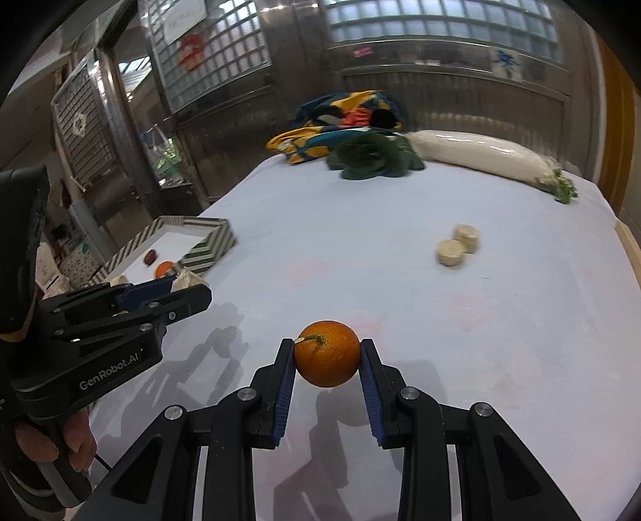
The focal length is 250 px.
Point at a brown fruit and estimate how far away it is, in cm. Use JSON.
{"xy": [328, 348], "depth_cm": 10.6}
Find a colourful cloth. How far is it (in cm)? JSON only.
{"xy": [328, 120], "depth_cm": 54.8}
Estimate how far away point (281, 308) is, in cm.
21.4
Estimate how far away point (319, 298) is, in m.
0.213
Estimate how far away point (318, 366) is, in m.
0.105
